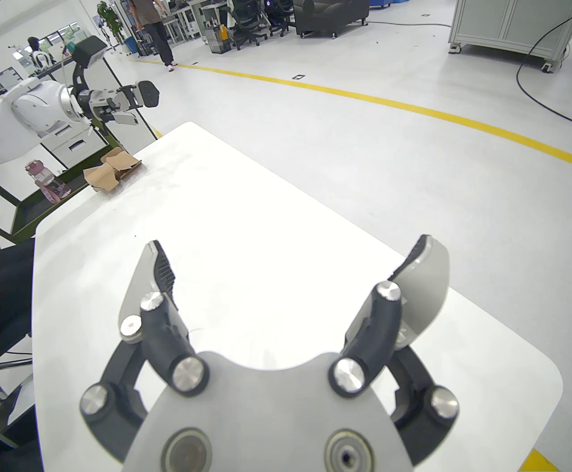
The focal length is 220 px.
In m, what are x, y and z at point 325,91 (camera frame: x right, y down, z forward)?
(0.389, -1.229, 2.001)

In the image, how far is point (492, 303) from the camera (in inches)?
29.47

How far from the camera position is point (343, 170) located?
1.324 meters

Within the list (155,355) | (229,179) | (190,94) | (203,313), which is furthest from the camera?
(190,94)

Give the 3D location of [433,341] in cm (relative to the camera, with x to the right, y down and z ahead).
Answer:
(17.5, 14.2, 23.8)

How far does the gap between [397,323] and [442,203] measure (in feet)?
4.116

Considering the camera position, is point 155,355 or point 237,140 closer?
point 155,355

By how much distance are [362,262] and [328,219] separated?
9.6 cm

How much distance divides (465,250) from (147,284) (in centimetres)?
117.1

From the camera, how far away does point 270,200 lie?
433mm

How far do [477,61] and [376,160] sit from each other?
1835 mm

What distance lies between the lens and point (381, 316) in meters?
0.068

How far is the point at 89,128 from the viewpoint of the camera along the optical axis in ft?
4.286

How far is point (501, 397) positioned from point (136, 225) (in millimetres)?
660

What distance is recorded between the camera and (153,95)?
0.460m

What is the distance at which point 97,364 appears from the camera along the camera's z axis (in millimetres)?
311

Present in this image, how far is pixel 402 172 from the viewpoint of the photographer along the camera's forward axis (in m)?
1.230

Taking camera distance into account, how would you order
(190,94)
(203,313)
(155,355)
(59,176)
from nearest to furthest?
(155,355) < (203,313) < (59,176) < (190,94)

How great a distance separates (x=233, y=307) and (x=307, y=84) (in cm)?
239.0

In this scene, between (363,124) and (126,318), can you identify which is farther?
(363,124)

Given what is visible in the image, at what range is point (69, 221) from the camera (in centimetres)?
54.1

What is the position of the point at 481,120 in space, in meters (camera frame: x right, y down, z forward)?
(1.356, -0.695, 1.378)

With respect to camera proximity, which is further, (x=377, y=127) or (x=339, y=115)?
(x=339, y=115)
